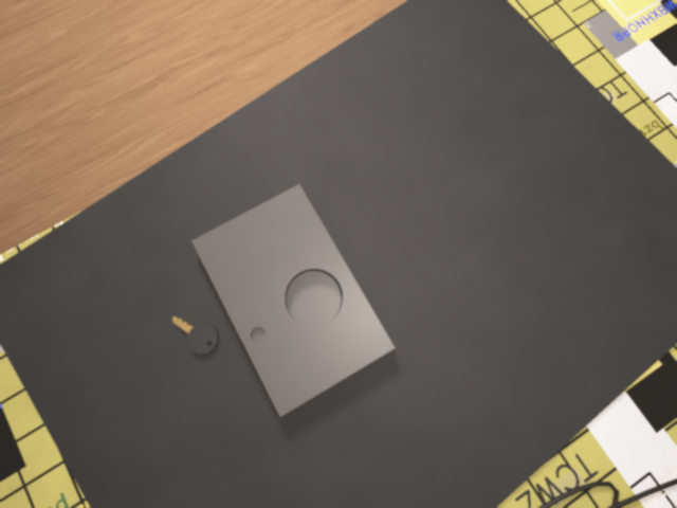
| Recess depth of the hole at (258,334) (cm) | 0.3 cm |
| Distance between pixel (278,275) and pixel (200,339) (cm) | 8.8 cm |
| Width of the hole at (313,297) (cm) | 5.0 cm |
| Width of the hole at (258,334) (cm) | 1.3 cm |
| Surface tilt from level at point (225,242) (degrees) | 0° |
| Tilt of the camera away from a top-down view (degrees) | 12° |
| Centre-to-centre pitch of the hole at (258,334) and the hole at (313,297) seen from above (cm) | 5.6 cm |
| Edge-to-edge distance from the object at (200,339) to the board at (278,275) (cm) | 1.8 cm |
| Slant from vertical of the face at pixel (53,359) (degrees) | 90° |
